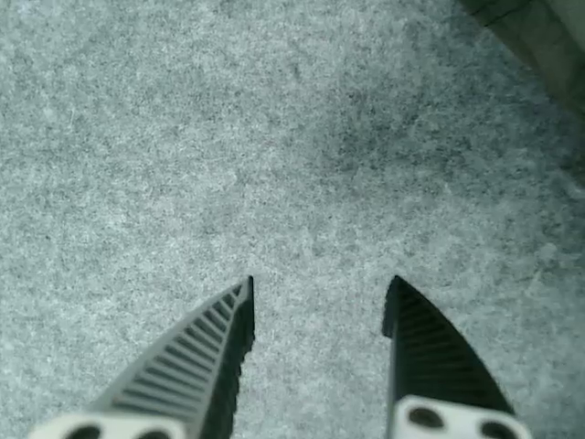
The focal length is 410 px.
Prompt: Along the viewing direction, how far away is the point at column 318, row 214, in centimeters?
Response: 18.0 cm from the camera.

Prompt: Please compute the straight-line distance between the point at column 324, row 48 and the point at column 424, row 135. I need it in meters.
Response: Looks like 0.053 m.

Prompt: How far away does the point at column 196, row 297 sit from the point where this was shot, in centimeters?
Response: It's 19.4 cm away.

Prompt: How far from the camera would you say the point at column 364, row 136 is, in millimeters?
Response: Its depth is about 170 mm.

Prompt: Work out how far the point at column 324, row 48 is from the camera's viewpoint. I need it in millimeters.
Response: 160 mm, roughly.

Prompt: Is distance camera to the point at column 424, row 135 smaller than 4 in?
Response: no

